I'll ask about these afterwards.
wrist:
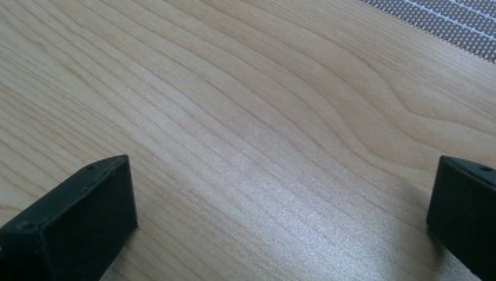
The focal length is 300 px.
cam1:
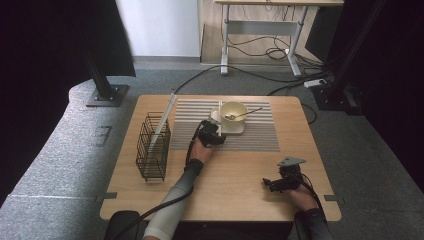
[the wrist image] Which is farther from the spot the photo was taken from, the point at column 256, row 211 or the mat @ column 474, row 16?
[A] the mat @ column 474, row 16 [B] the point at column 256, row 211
[A] the mat @ column 474, row 16
